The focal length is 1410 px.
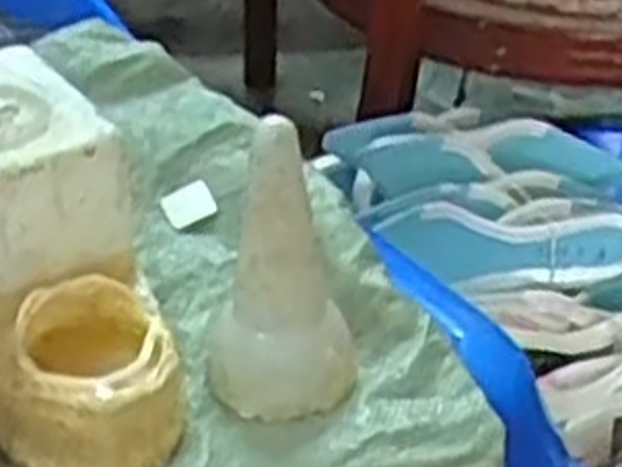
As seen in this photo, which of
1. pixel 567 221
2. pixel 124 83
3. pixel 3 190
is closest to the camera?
pixel 3 190

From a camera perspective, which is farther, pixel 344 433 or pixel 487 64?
pixel 487 64

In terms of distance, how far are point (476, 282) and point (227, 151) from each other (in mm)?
364

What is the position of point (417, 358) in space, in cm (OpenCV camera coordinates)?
(5.2, 6.1, 69.5)

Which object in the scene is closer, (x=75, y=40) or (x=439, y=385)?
(x=439, y=385)

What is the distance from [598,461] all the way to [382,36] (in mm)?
424

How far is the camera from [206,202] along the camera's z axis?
30.91 inches

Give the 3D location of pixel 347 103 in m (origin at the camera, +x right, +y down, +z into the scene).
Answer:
(0.044, -0.158, 1.715)

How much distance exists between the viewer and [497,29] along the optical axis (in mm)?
1195

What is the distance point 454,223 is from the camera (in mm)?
1085

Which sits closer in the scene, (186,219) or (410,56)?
(186,219)

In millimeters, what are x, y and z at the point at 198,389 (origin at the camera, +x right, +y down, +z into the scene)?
(-55, 77, 701)

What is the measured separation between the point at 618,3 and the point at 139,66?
1.568ft

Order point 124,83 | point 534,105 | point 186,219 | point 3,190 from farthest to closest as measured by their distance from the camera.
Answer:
point 534,105 > point 124,83 > point 186,219 > point 3,190

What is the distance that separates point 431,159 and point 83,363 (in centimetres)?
53.0

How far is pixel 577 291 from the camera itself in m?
1.115

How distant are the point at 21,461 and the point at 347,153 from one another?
58.4cm

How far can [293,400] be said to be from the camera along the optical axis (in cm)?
66.6

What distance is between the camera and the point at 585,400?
105.1cm

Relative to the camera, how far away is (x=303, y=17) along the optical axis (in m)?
1.718

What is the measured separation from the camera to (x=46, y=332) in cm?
68.6

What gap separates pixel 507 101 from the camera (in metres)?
1.573

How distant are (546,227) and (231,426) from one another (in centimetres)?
50.6
